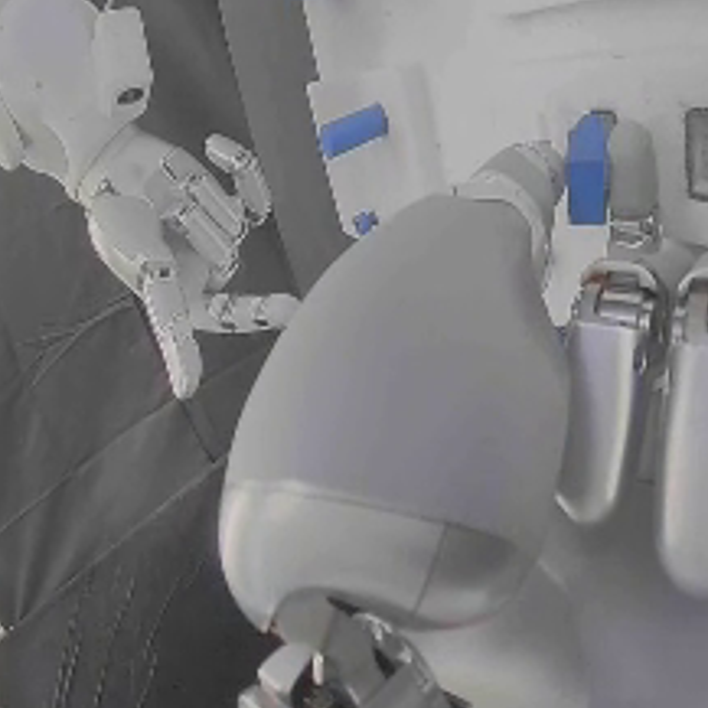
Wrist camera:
> I'd like the distance from the camera to the spot at (344, 161). Roughly is fine.
about 32 cm
> Guess how far the spot at (197, 216) is from the lens. Roughly is fine.
about 29 cm
> Is the spot at (295, 213) or is the spot at (216, 239) the farther one from the camera?
the spot at (295, 213)
> What depth does the camera see the spot at (174, 298) at? Roughly is fine.
about 26 cm
> The spot at (187, 115) vs the spot at (696, 197): is the first one nearer the camera? Return a boolean.
false
> how far away is the spot at (344, 161) from the spot at (696, 197)
Roughly is fine.
about 26 cm
